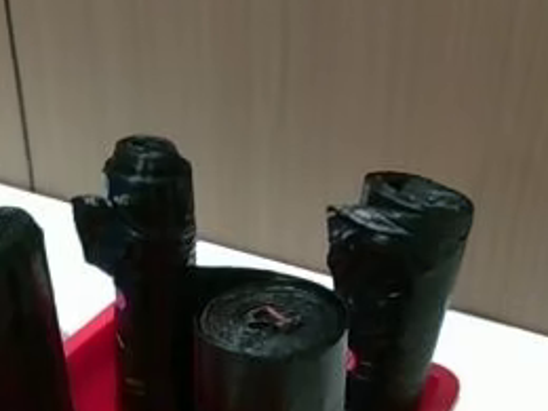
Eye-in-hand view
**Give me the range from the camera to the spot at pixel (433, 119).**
0.506 m

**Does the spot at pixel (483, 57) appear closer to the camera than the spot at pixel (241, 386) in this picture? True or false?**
False

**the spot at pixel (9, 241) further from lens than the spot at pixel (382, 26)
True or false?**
False

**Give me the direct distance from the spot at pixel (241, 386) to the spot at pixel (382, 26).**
0.317 m

